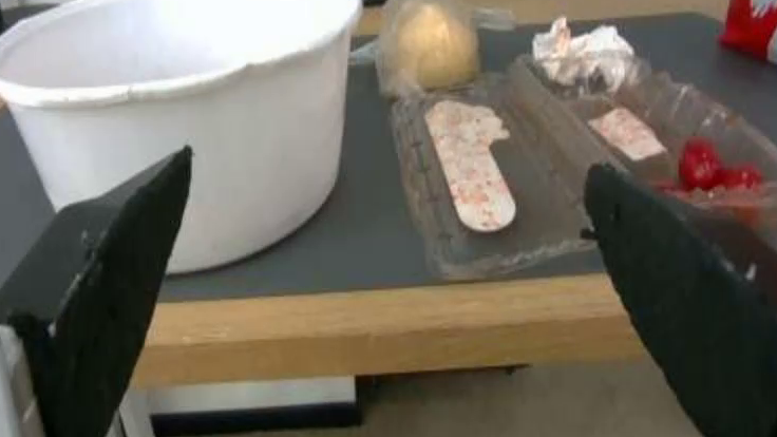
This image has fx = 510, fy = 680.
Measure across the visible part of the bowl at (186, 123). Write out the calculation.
Physical size ≈ 18.1 cm
Opposite edges: (31, 156), (346, 90)
Apparent size = √((346 − 31)² + (156 − 90)²) = 322 px
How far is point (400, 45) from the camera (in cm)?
45.9
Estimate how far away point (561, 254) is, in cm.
29.2
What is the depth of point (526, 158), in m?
0.374
